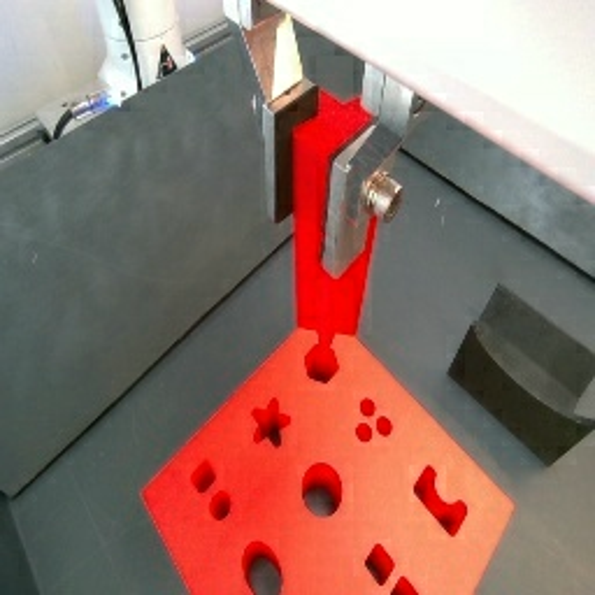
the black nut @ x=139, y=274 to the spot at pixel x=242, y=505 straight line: no black nut in this image
distance from camera to the spot at pixel x=556, y=507: 0.353 meters
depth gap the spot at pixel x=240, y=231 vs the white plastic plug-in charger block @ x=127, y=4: not in frame
